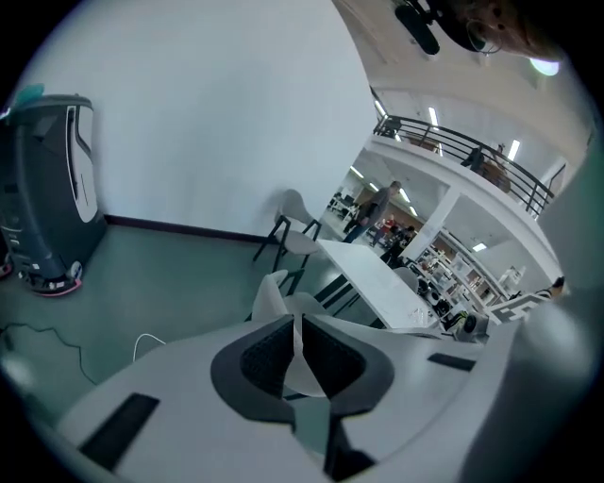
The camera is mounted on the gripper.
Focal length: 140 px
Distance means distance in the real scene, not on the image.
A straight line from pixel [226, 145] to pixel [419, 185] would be 4.7 metres long.
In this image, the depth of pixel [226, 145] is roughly 0.9 metres.
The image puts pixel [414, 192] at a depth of 4.1 metres.
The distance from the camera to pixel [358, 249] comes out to 1.0 metres.
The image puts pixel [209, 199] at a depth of 1.1 metres.
